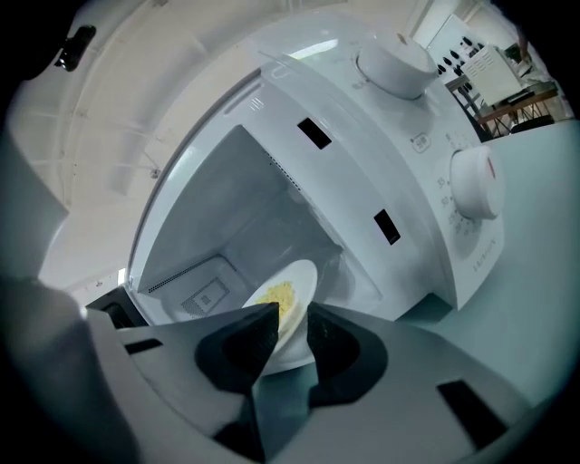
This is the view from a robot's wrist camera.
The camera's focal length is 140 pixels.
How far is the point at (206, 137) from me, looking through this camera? roughly 8.4 cm
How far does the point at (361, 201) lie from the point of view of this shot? roughly 8.2 cm
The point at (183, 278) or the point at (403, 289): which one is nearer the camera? the point at (403, 289)
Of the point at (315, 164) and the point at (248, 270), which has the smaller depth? the point at (315, 164)
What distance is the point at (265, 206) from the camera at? roughly 34.7 cm
